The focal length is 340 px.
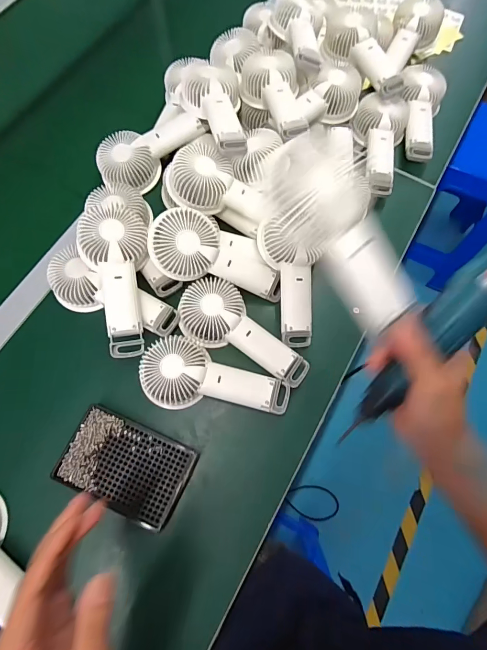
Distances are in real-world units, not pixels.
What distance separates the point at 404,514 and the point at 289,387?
2.981 ft

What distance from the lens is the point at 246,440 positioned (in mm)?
428

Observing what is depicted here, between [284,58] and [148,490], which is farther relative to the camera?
[284,58]

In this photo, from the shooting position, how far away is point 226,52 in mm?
535

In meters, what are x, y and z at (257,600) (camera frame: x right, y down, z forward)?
(0.018, 0.349, 0.434)

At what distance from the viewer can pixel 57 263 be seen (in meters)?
0.438

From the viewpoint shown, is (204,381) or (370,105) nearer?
(204,381)

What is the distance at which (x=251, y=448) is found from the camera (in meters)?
0.425

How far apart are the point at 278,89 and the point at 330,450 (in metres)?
0.958

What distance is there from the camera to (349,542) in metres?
1.017

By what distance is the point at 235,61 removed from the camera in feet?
1.757

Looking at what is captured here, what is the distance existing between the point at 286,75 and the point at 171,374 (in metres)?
0.452

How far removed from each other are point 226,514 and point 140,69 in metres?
1.096

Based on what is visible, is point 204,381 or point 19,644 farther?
point 204,381

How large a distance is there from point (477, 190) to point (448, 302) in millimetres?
847

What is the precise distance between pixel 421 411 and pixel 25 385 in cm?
46.6

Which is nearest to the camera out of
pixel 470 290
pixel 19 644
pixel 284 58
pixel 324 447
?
pixel 19 644

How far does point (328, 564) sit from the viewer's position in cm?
99.5

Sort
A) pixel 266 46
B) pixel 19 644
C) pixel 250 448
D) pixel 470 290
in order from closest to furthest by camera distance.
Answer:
pixel 19 644
pixel 470 290
pixel 250 448
pixel 266 46

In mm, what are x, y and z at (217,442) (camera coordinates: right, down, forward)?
(-32, 144, 420)

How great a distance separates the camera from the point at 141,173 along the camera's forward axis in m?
0.503

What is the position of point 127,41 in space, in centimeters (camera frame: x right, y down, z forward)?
(-29.4, -72.0, 87.1)

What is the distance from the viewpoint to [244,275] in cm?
44.4
